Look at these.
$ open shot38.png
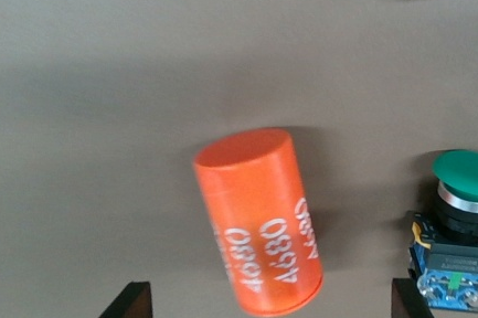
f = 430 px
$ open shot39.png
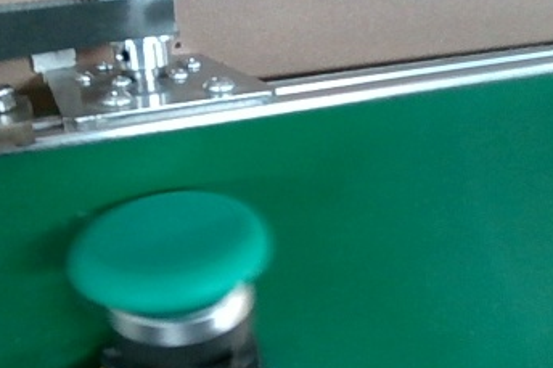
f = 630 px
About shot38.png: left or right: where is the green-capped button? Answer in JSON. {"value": "right"}
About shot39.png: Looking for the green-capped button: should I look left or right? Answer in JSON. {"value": "left"}
